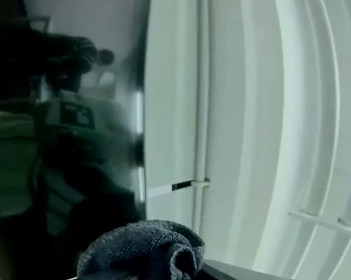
The surface at x=229, y=75 closer than 20 inches to the lens?
no
The surface at x=220, y=111 closer than 50 inches to the lens?
yes
The surface at x=169, y=133 closer than 10 inches to the lens?
no
